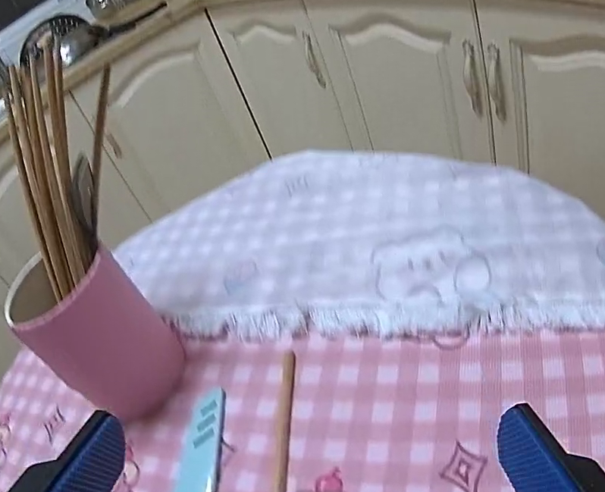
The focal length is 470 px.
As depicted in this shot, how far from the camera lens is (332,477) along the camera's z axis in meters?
0.228

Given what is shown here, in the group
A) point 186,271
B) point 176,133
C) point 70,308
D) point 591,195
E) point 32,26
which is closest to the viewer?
point 70,308

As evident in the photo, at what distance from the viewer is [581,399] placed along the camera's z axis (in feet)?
0.682

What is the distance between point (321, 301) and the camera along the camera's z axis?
1.037ft

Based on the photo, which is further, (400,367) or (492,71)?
(492,71)

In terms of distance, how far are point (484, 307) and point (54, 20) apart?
4.848ft

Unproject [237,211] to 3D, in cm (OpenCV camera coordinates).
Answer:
(-6.0, -3.2, 43.3)

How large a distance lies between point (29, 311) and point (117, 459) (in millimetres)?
220

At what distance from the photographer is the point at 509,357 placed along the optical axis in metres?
0.243

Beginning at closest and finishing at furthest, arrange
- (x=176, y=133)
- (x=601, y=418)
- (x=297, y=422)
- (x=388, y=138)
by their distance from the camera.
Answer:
1. (x=601, y=418)
2. (x=297, y=422)
3. (x=388, y=138)
4. (x=176, y=133)

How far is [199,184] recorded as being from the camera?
1.367 m

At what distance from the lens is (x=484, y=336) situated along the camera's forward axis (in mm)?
259

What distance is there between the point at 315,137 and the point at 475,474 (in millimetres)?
1108

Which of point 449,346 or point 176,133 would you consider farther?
point 176,133

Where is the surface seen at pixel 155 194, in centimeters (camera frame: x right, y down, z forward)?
(-41.4, -14.9, 127.8)

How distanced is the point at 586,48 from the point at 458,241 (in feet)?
1.468

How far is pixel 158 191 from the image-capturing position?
4.193 ft

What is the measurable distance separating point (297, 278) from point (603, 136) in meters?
0.554

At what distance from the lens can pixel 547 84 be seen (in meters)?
0.616

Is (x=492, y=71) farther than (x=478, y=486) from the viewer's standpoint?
Yes

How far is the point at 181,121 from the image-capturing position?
1.252 metres

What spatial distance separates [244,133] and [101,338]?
1.224 m

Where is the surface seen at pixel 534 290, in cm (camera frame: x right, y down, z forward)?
(14.4, 2.6, 26.5)
